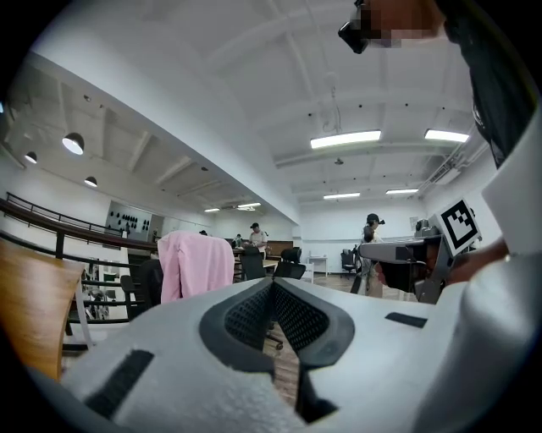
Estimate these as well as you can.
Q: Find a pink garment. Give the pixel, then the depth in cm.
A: column 196, row 265, 50 cm
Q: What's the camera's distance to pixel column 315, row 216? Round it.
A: 576 cm
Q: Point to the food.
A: I can't see the food here.
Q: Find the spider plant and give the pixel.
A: I don't see any spider plant in this image.
